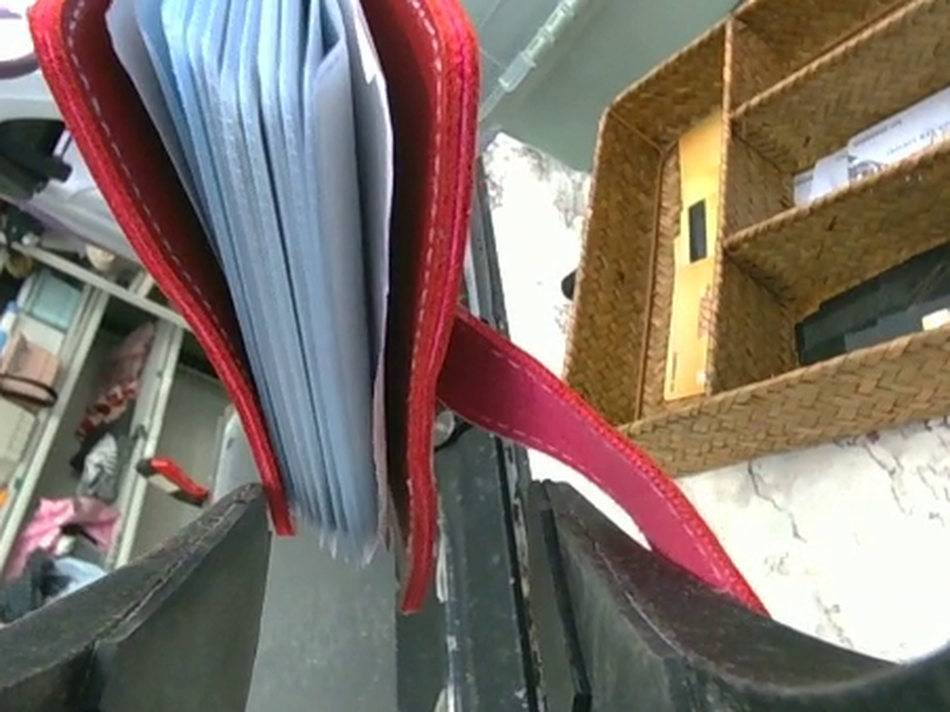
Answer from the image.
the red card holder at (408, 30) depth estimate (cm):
8
